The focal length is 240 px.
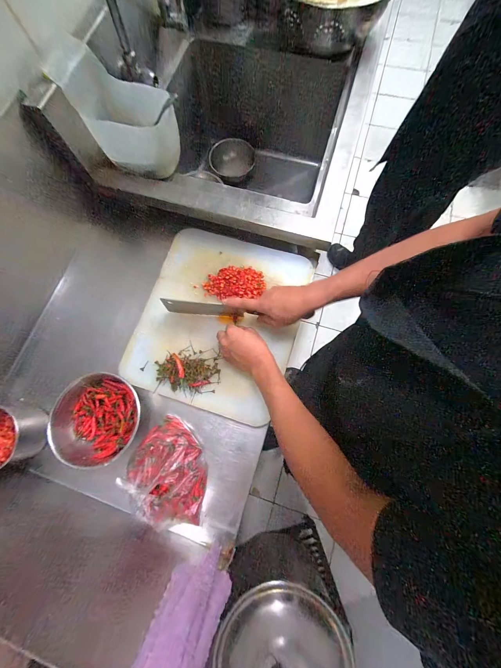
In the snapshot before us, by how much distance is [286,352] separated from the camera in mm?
531

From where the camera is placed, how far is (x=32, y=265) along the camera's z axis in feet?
1.87

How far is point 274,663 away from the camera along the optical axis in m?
0.66

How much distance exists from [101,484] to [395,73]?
2844 millimetres

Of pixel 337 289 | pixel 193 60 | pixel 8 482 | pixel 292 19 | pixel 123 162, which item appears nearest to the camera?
pixel 337 289

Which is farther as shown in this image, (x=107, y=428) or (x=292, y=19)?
(x=292, y=19)

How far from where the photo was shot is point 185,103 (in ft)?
2.73

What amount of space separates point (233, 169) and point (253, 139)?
20.8cm

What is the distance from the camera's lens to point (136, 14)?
1.940 feet

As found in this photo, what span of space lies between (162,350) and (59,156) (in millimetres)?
439

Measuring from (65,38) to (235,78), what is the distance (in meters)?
0.52

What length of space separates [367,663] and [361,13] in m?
1.69

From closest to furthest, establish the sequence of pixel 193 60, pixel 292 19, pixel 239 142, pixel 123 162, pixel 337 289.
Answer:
1. pixel 337 289
2. pixel 123 162
3. pixel 292 19
4. pixel 193 60
5. pixel 239 142

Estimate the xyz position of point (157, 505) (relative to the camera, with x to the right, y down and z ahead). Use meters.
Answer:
(-0.170, 0.315, 0.449)

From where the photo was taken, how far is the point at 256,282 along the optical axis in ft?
1.82

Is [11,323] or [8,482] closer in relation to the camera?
[8,482]

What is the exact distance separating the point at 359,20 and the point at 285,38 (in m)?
0.19

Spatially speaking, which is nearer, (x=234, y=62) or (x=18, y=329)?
(x=18, y=329)

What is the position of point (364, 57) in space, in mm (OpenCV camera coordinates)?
(338, -816, 721)

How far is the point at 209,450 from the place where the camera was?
50.3 cm

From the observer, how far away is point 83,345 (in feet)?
2.19

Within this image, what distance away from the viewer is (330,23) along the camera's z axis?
58.9cm

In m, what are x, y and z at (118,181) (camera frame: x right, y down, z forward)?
(-0.298, -0.342, 0.548)
